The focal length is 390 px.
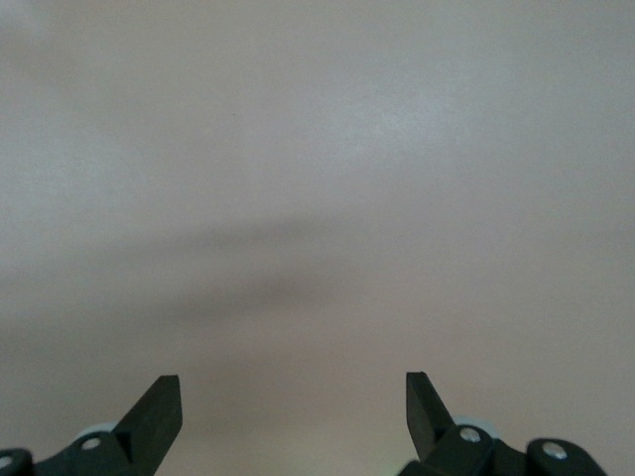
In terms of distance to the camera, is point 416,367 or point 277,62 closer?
point 277,62

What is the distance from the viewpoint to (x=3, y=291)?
2.067 feet

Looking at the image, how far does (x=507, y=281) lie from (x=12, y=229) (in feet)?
2.599

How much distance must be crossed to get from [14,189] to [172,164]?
0.261m

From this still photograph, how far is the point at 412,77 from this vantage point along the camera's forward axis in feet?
1.801

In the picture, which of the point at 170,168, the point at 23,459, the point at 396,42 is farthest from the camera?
the point at 170,168

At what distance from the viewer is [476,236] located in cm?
58.6

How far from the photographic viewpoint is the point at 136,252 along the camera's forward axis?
0.611m

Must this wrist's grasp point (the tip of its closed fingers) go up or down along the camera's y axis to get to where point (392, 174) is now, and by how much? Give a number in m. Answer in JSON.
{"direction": "up", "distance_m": 0.158}

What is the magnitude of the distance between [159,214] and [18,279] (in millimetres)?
267

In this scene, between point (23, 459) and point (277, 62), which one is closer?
point (23, 459)

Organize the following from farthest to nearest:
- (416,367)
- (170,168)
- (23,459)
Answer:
(416,367) > (170,168) > (23,459)

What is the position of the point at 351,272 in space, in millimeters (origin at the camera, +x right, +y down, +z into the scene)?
(50, 51, 604)

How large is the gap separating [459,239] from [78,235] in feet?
1.971

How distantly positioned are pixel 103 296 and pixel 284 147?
0.383m

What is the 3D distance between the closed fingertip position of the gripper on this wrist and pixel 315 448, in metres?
0.579

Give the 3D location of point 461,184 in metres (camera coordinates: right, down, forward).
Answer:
(0.212, -0.082, 0.573)

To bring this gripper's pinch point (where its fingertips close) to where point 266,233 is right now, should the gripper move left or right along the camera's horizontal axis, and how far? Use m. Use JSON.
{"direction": "left", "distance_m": 0.073}

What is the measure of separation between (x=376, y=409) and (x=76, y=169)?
0.618 metres

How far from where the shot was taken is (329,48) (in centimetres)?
54.6

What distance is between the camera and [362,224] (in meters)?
0.590

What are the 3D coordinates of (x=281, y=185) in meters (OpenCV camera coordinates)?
(-0.059, -0.082, 0.585)

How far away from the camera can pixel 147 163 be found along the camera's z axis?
0.586m

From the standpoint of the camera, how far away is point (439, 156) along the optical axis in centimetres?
56.7

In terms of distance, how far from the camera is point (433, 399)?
126mm

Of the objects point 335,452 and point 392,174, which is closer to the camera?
point 392,174

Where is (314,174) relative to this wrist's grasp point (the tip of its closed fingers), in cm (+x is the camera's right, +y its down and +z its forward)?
(0.2, -15.8, 41.6)
